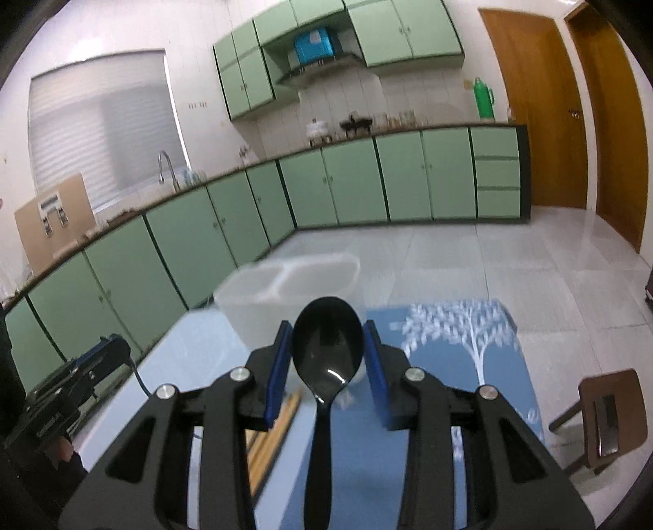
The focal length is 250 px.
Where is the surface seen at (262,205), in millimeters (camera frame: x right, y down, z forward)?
(-558, -526, 2050)

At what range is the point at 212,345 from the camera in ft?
1.197

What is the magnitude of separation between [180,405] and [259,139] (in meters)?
3.151

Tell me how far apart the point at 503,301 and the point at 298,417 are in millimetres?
1108

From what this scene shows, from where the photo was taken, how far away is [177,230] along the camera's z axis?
136.1 cm

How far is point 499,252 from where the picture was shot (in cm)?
130.0

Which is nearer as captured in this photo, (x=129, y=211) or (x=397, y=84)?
(x=129, y=211)

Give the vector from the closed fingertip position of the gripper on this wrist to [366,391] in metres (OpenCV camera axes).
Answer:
(0.040, 0.096, 0.112)

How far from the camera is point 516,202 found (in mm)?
1451

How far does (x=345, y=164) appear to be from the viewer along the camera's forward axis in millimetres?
1944

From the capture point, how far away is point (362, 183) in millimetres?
1969

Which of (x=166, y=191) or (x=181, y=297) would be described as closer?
(x=181, y=297)

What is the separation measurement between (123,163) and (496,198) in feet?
9.567

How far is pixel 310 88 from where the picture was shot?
215.6 cm

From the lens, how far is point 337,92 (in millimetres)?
2082

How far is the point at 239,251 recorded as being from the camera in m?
1.818

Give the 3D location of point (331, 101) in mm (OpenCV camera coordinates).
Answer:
(42, -1696, 2162)

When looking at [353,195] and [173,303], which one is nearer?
[173,303]

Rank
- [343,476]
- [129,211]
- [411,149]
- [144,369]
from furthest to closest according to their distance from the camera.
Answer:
[411,149]
[129,211]
[144,369]
[343,476]

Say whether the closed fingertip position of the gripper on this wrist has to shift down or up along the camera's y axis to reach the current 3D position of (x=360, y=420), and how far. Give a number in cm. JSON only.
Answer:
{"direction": "down", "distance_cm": 11.4}

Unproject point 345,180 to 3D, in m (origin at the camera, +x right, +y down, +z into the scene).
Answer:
(0.152, -0.728, 2.022)

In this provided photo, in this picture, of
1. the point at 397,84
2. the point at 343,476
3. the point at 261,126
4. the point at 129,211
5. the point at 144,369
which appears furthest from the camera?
the point at 261,126

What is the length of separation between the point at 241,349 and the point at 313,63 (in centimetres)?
225.4

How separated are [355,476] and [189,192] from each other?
168.9cm

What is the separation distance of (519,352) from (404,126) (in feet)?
6.359

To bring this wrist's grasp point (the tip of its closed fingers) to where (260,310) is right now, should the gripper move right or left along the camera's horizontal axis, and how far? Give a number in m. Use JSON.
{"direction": "left", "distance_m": 0.063}

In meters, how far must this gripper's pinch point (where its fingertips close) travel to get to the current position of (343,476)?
0.149
